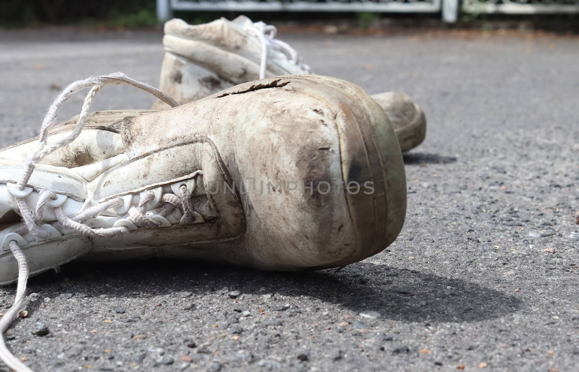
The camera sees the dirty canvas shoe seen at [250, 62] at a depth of 97.1 centimeters.
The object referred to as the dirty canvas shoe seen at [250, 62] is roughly 26.0 centimeters long.
